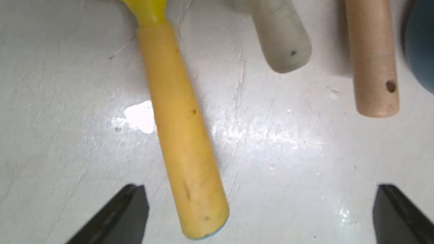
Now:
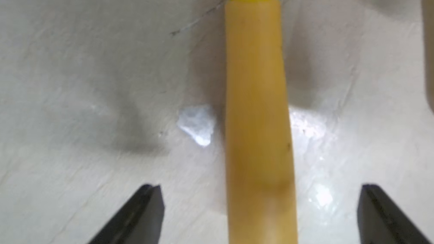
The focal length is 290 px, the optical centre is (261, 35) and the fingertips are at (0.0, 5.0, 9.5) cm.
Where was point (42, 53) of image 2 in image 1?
[24, 90]
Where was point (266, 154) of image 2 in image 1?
[178, 118]
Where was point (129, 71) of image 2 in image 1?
[85, 90]
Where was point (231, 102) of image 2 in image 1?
[152, 91]
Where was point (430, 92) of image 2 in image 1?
[262, 54]
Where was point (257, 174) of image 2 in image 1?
[175, 133]
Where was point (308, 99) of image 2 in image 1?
[215, 84]
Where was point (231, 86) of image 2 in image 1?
[150, 81]
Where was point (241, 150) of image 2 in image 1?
[161, 119]
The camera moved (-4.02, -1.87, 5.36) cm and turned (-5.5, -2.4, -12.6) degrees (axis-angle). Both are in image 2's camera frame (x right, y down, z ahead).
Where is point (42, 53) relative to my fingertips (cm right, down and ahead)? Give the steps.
Match in image 1: (24, 90)
Lens distortion: small
Without the rotation = (24, 90) rotated by (5.5, 2.4, 12.6) degrees = (42, 11)
Parallax in y = 11 - 53 = -42 px
Pixels from centre = 11 - 35 = -24 px
Depth = (focal length * move down - pixels from centre * move ahead) / parallax = (290 * (-1.87) - (-24) * 5.36) / (-42) = (-542.3 - (-128.64)) / (-42) = -413.66 / (-42) = 9.8 cm
Right of the camera = (x - centre x) * depth / focal length = (42 - 261) * 9.8 / 290 = -7.4 cm
Down from the camera = (y - centre y) * depth / focal length = (53 - 35) * 9.8 / 290 = 0.6 cm
From the fingertips = (right, down, depth) - fingertips = (-7.4, 0.6, 9.8) - (0.0, 5.0, 9.5) = (-7.4, -4.4, 0.3) cm
Between the fingers? no
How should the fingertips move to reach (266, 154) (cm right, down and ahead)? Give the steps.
Match in image 1: (178, 118)
Lens distortion: small
Without the rotation = (178, 118) rotated by (5.5, 2.4, 12.6) degrees = (180, 70)
Parallax in x = 180 - 266 = -86 px
Pixels from centre = 180 - 261 = -81 px
Depth = (focal length * move right - pixels from centre * move ahead) / parallax = (290 * (-4.02) - (-81) * 5.36) / (-86) = (-1165.8 - (-434.16)) / (-86) = -731.64 / (-86) = 8.5 cm
Right of the camera ~ 0.2 cm
Down from the camera ~ 3.3 cm
From the fingertips = (right, down, depth) - fingertips = (0.2, 3.3, 8.5) - (0.0, 5.0, 9.5) = (0.2, -1.7, -1.0) cm
Between the fingers? no
